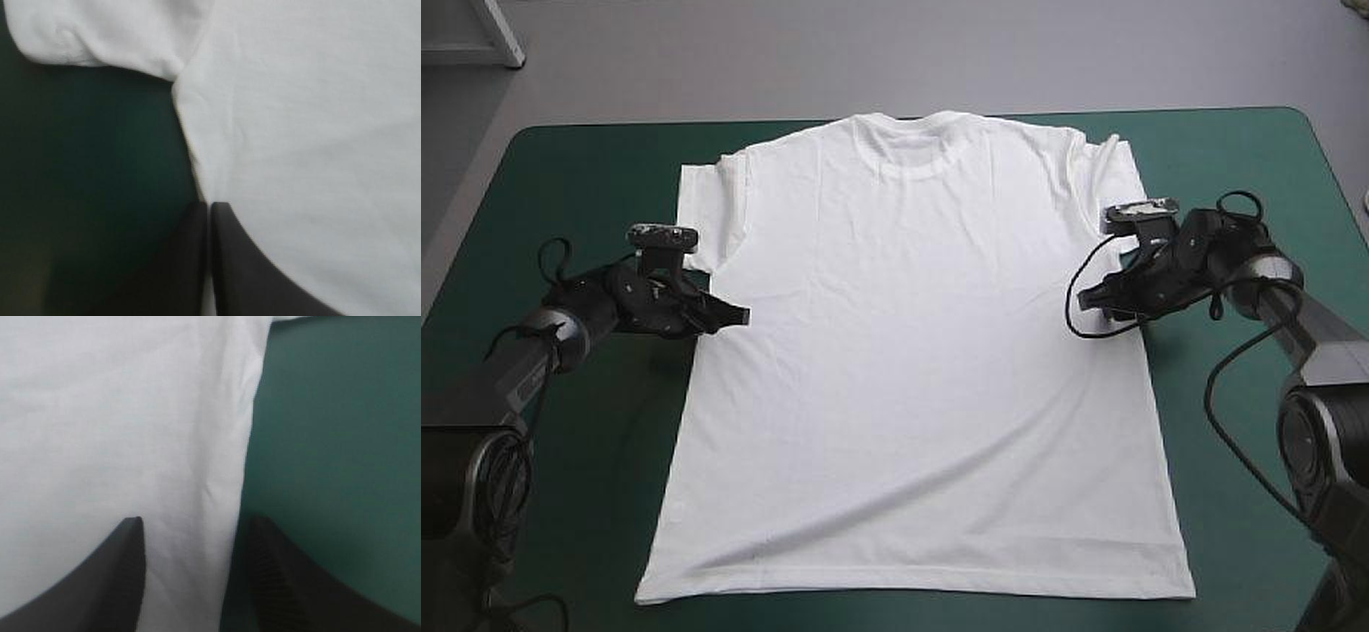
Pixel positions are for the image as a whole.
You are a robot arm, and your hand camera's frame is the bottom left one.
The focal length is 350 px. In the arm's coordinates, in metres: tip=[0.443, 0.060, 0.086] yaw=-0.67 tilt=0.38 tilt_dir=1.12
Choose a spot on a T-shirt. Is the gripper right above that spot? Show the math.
T-shirt: pixel (90, 423)
Spot straight below the gripper: (195, 539)
Gap right in the picture ≈ -0.039 m
Gap up in the picture ≈ 0.041 m
Picture right, in the arm's axes = (cos(yaw), sin(yaw)) = (cos(-0.67), sin(-0.67)) = (0.784, -0.621)
Picture up, in the arm's axes = (-sin(yaw), cos(yaw)) = (0.621, 0.784)
Move = gap right × picture right + gap up × picture up = -0.039 × (0.784, -0.621) + 0.041 × (0.621, 0.784) = (-0.005, 0.056) m
Target = tip + move = (0.443, 0.060) + (-0.005, 0.056) = (0.438, 0.116) m
Length of the move = √((-0.005)² + 0.056²) = 0.056 m
Lined up (within 0.02 m)? 0.056 ≥ 0.02, so no
